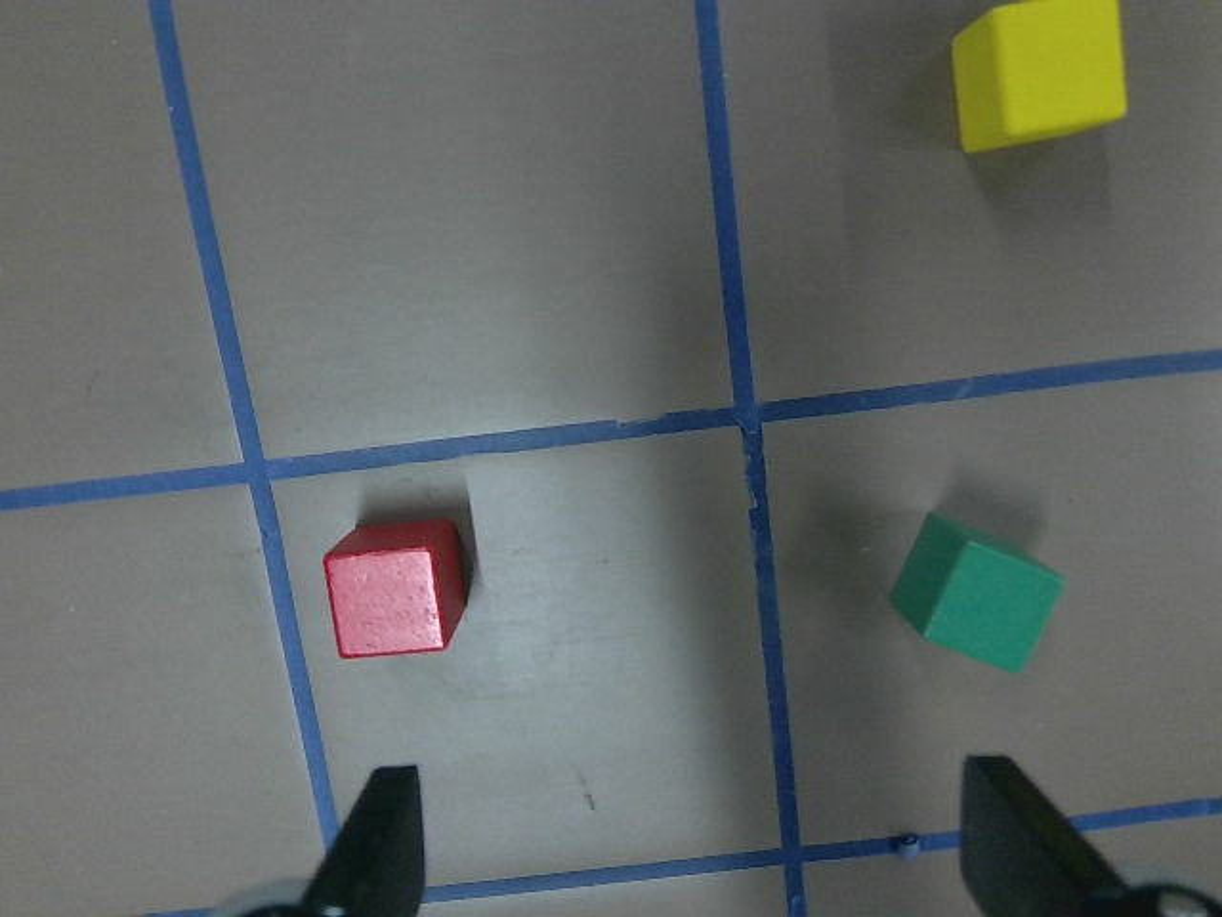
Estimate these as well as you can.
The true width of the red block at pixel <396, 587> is 6.4 cm.
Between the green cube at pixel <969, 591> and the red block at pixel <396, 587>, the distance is 25.3 cm.
